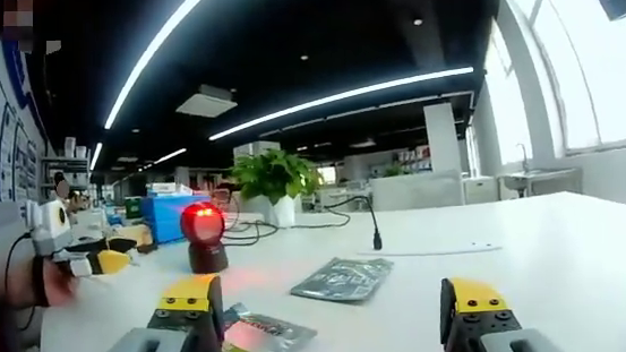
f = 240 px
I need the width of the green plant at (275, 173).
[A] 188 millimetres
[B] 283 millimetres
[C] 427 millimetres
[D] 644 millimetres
A

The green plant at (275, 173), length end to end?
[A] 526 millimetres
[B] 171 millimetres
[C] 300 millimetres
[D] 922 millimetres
C

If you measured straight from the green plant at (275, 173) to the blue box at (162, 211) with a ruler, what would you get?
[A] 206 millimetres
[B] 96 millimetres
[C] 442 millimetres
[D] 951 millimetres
C

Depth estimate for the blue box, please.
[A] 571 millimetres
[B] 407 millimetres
A

